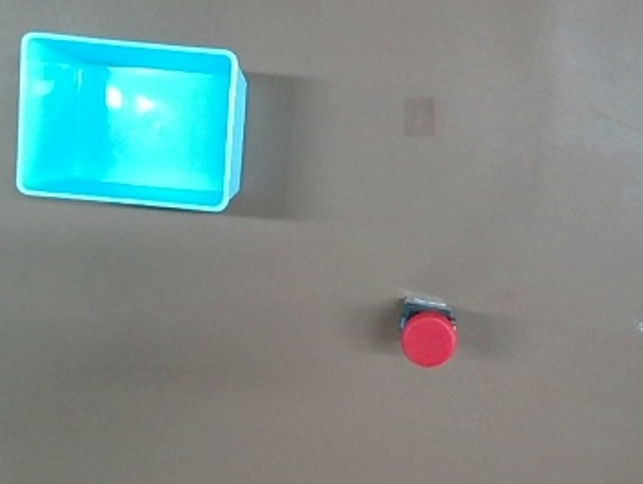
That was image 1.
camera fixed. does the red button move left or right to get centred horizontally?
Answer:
left
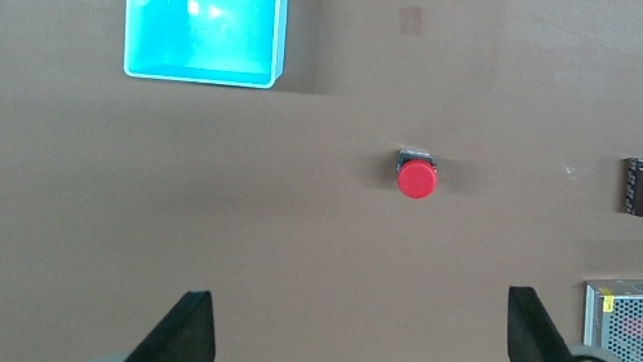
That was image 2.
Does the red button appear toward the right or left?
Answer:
right
